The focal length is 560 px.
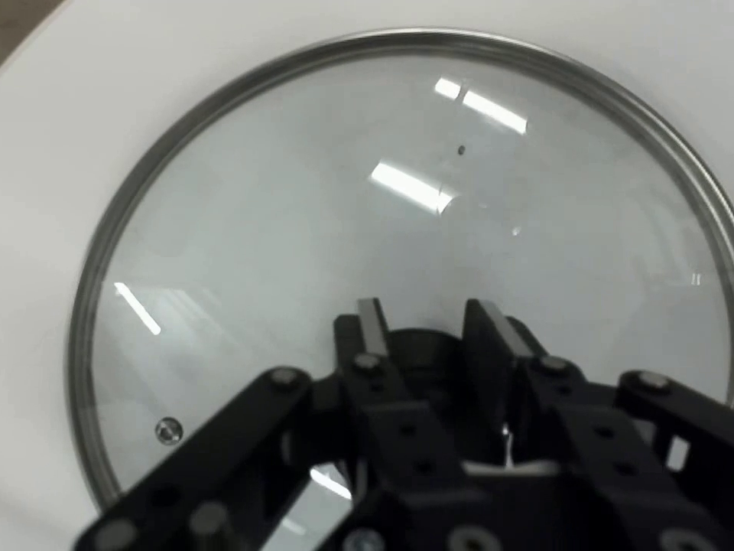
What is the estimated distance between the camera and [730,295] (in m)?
0.21

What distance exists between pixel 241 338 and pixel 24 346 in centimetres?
8.5

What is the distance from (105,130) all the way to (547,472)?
7.05 inches

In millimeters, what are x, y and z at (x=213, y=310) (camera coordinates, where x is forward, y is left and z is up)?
(204, 57, -13)

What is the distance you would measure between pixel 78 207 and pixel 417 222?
12.4 cm

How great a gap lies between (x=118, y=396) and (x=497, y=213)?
0.516 ft

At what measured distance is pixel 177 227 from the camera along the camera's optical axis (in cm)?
19.9

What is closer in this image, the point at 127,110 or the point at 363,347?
the point at 363,347

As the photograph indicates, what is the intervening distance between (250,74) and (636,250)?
0.15m

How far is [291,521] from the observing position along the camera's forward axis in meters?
0.22

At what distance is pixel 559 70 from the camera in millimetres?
196

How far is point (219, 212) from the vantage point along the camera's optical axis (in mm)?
199

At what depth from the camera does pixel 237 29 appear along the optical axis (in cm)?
19.1

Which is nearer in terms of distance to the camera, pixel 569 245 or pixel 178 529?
pixel 178 529

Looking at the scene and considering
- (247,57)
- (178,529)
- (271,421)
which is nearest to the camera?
(178,529)

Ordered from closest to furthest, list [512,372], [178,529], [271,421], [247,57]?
[178,529] < [271,421] < [512,372] < [247,57]

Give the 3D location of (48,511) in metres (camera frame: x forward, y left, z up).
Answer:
(0.217, 0.129, -0.096)

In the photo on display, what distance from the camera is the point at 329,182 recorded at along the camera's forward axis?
0.20m

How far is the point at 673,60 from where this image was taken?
0.653 feet

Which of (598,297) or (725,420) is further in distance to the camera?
(598,297)

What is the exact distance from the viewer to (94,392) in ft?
0.68

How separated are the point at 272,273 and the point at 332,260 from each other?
23 millimetres

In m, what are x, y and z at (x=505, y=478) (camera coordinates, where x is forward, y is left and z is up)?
(0.099, -0.023, -0.035)
